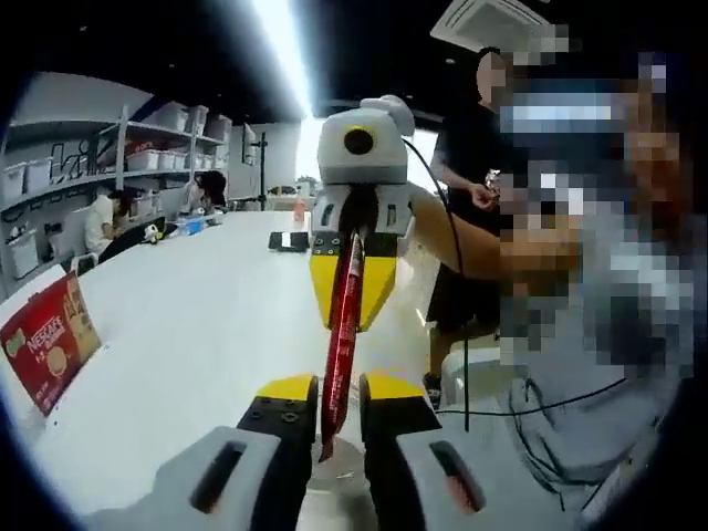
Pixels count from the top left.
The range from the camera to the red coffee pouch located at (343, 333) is one hundred twenty-three millimetres.
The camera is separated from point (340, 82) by two thousand seven hundred fifty-six millimetres.
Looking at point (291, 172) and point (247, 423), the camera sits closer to point (247, 423).
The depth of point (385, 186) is one hundred eighty-nine millimetres.
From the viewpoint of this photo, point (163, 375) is two hundred fifty-seven millimetres away.
